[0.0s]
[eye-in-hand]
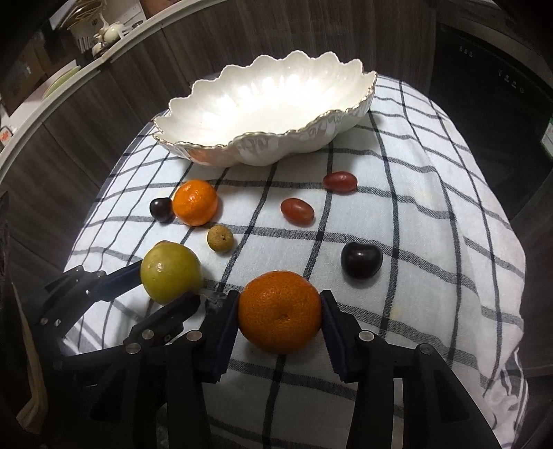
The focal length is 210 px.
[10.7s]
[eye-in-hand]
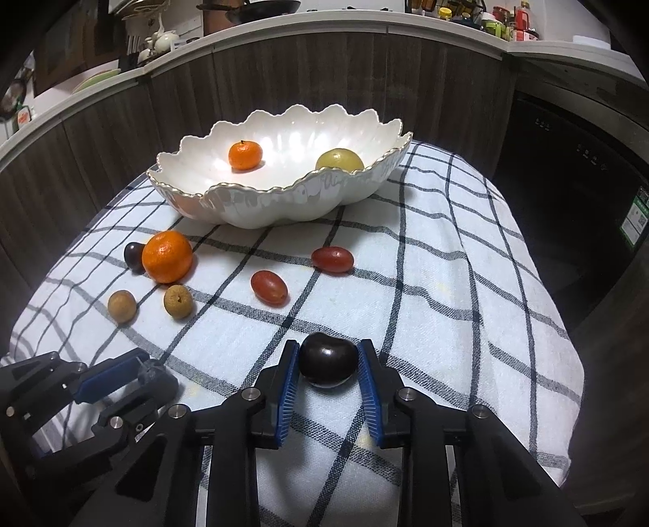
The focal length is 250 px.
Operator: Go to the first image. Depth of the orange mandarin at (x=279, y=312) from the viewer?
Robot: 3.8 inches
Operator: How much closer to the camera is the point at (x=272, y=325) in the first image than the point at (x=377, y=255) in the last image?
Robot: 3.6 inches
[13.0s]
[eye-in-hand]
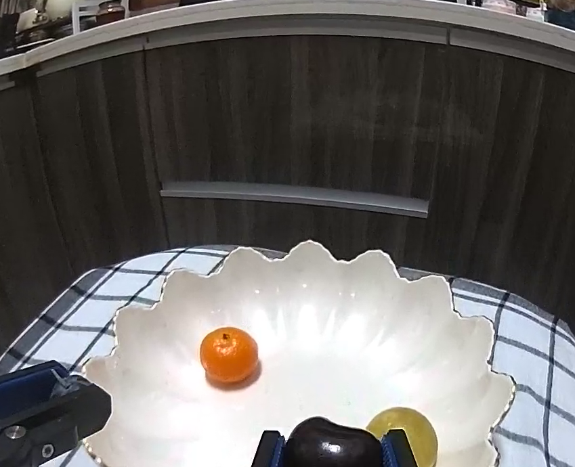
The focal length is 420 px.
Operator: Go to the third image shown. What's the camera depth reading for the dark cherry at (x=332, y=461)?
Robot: 3.8 inches
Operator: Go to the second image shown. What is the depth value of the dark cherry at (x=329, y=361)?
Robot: 4.3 inches
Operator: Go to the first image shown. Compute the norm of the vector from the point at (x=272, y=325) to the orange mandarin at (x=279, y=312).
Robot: 0.3 inches
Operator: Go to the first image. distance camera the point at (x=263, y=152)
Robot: 6.3 inches
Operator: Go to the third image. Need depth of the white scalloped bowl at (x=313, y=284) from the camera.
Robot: 14.5 inches
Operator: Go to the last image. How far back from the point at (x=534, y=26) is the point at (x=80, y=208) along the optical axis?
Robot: 18.7 inches
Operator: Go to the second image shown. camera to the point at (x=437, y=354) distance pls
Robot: 5.0 inches
